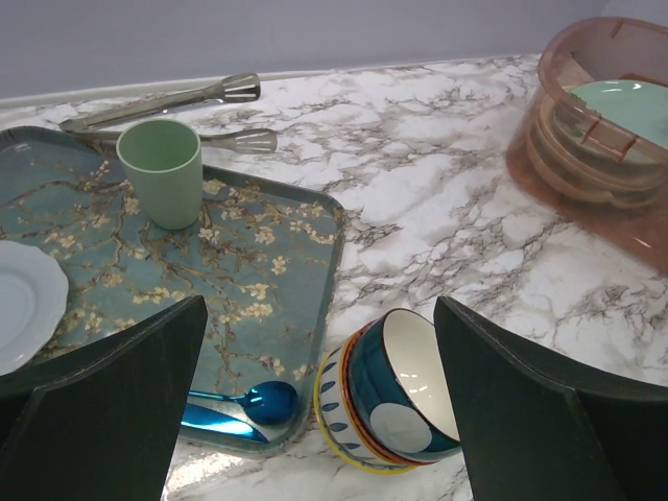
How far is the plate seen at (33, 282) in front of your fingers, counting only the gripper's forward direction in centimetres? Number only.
15.4

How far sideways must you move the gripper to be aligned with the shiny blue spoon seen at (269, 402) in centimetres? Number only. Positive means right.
-5.3

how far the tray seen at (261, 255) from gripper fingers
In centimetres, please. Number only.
33.2

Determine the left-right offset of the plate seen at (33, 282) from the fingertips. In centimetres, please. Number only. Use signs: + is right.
-29.2

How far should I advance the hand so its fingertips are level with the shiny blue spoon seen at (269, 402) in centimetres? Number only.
5.1

